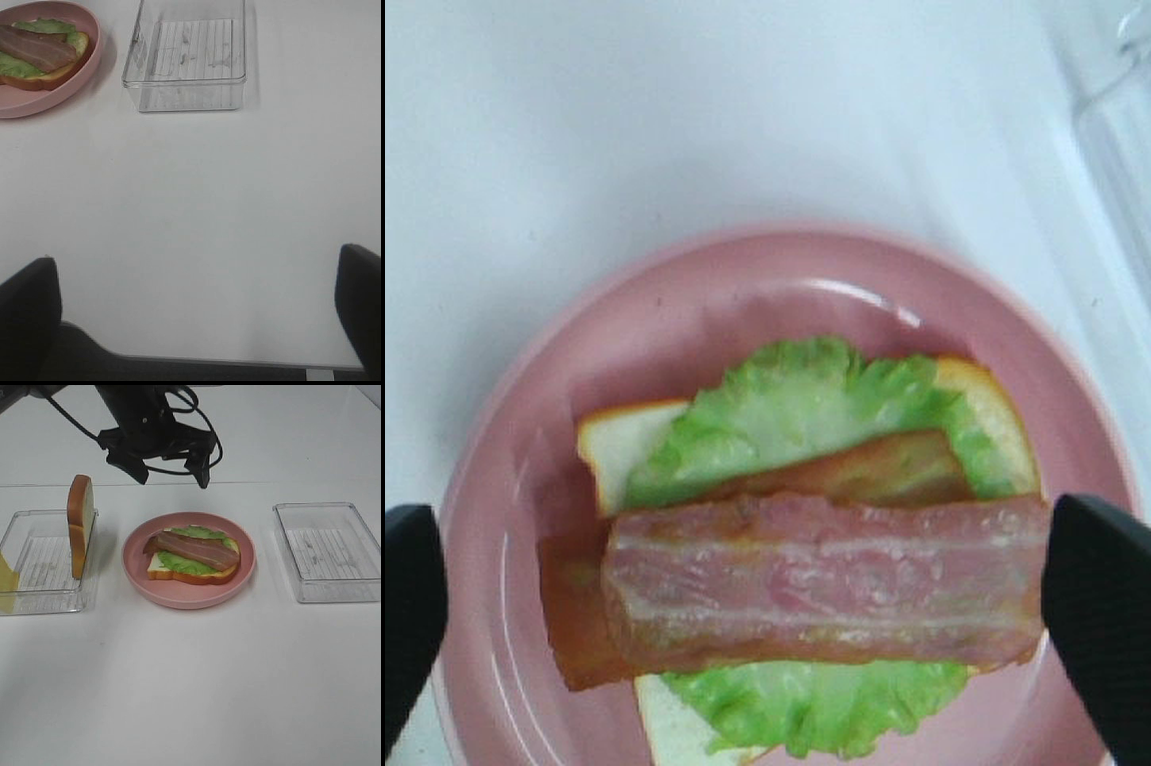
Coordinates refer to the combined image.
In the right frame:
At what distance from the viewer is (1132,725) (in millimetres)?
103

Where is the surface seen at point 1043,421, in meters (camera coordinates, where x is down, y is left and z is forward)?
(0.012, -0.087, 0.253)

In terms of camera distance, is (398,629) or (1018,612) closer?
(398,629)

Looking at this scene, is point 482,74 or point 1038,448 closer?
point 482,74

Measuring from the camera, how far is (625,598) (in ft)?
0.690

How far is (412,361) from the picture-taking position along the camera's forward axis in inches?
9.12

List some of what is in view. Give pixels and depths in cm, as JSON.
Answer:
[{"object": "bottom bread", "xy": [613, 448], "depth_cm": 22.0}]

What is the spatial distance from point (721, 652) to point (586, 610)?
38 mm

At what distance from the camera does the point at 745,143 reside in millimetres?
249

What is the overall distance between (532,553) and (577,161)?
11.9cm

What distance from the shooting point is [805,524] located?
0.726 feet

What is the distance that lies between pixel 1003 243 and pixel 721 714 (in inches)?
6.84

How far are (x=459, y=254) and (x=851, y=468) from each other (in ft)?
0.434

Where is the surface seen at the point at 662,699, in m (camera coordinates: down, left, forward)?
(0.089, 0.029, 0.225)

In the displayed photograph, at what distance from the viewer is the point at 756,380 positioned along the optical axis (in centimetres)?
22.3

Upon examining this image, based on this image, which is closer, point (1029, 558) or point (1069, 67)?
point (1029, 558)

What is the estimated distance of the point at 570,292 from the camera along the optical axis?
240mm

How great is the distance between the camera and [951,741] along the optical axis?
0.263 meters
